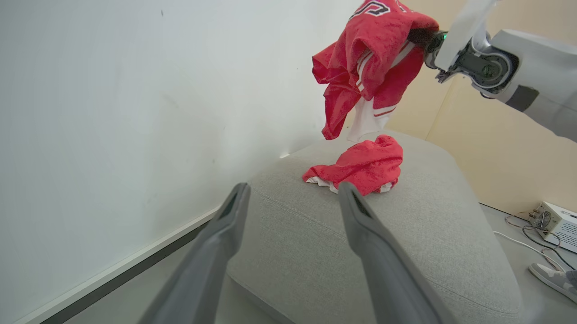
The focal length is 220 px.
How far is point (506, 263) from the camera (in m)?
0.371
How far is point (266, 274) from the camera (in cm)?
42.8
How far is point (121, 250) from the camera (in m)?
0.492
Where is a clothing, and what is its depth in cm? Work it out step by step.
Location: (365, 167)
Endpoints: (321, 186), (402, 156)
Apparent size = √((402 - 321)² + (186 - 156)²) = 86 px
Actual size ≈ 17.8 cm
Depth = focal length × actual size / apparent size = 220 × 17.8 / 86 = 45.5 cm
